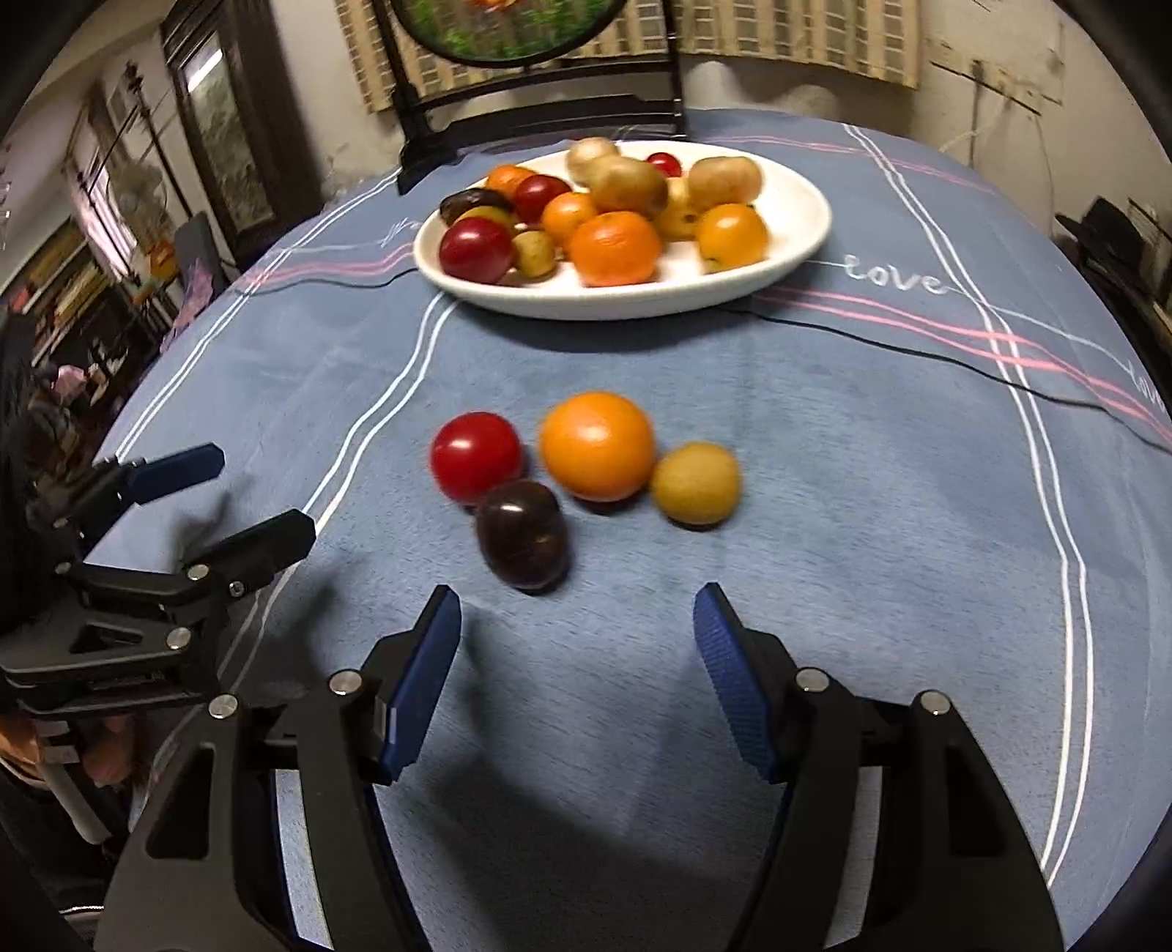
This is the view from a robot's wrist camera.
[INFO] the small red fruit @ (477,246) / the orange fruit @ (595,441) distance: 131mm.
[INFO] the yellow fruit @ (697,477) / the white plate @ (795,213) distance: 207mm.
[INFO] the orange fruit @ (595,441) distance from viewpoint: 130mm.
